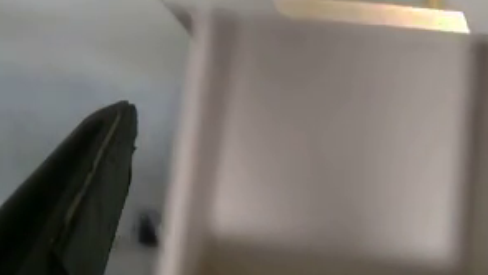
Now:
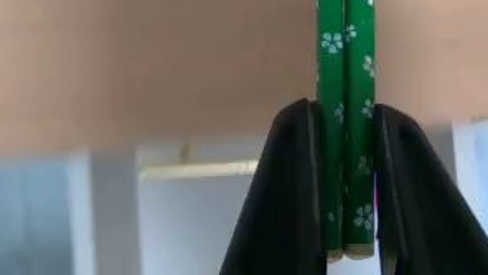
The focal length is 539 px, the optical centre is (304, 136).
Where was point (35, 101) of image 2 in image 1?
out of view
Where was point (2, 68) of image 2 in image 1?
out of view
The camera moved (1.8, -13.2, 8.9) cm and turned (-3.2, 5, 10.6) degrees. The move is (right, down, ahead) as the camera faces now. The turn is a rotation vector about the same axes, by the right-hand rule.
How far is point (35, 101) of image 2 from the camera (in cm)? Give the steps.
In image 1: out of view, so can't triangulate
Depth ≈ 19.6 cm
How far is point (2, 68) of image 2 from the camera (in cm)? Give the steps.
In image 1: out of view, so can't triangulate
Depth ≈ 19.7 cm
